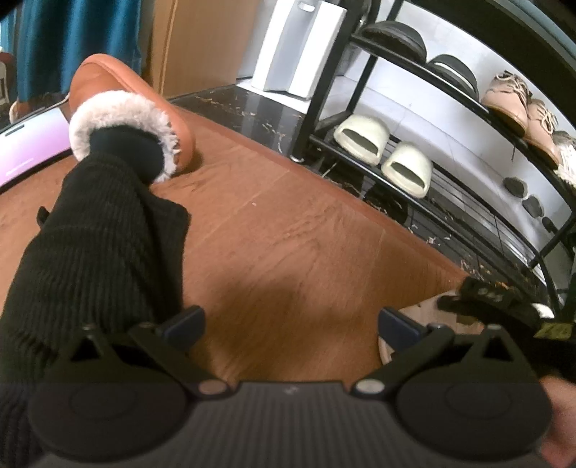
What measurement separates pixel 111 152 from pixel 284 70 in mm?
655

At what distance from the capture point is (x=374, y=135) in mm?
486

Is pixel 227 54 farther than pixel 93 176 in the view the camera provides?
Yes

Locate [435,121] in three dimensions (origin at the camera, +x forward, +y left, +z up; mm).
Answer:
(1415, -945, 799)

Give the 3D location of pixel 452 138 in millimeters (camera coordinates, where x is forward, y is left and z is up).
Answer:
(1394, -1049, 685)

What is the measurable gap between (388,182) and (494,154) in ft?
5.04

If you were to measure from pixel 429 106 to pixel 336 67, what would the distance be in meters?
1.44

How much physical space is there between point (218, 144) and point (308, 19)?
52.5cm

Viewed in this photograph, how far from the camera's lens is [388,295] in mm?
339

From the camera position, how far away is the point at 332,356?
0.854ft

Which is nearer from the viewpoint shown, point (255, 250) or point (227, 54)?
point (255, 250)

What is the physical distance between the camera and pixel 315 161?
20.17 inches

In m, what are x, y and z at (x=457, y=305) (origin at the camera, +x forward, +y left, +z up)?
(0.218, -0.163, -0.060)

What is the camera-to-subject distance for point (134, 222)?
20.8cm

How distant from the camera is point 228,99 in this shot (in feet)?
2.05

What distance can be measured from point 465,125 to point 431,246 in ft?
4.75

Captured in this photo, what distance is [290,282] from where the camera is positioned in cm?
30.7

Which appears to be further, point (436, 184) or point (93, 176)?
point (436, 184)

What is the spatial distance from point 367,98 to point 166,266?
4.357 feet

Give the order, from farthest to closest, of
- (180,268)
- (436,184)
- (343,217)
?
1. (436,184)
2. (343,217)
3. (180,268)

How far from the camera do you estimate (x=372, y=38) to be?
316 millimetres

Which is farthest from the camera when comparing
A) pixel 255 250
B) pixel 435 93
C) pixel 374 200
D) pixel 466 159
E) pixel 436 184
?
pixel 435 93

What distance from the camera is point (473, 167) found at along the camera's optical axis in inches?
42.58
